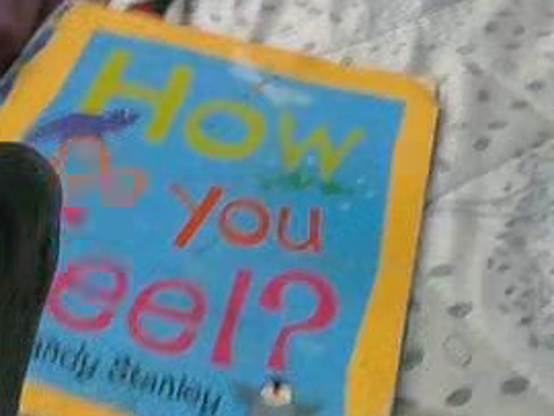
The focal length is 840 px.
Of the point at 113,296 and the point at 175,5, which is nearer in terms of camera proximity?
the point at 113,296

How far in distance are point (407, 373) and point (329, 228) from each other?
5.6 cm

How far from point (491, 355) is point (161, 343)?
0.10m

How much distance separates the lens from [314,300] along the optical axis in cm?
26.7

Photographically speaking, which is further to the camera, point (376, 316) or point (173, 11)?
point (173, 11)

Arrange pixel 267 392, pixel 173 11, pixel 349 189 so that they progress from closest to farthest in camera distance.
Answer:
pixel 267 392 < pixel 349 189 < pixel 173 11

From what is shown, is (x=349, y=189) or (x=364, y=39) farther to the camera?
(x=364, y=39)

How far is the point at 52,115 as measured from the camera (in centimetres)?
31.0

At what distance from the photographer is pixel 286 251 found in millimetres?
280

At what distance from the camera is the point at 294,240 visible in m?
0.28

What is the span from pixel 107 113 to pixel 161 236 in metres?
0.06

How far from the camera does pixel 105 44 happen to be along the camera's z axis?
0.34m

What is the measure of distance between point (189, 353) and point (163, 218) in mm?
53

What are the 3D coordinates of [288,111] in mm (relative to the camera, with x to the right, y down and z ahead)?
(4, -38, 327)

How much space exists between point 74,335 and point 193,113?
0.350ft

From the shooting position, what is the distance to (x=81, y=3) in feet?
1.18

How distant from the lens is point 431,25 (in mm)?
391

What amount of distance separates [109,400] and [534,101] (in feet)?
0.71

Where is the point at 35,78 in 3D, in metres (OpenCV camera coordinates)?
(-0.094, -0.050, 0.323)

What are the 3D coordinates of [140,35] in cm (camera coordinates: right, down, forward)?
(-5.8, -7.3, 34.9)

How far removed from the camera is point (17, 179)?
9.0cm

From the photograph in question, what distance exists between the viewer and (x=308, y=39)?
0.38 metres

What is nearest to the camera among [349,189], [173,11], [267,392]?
[267,392]
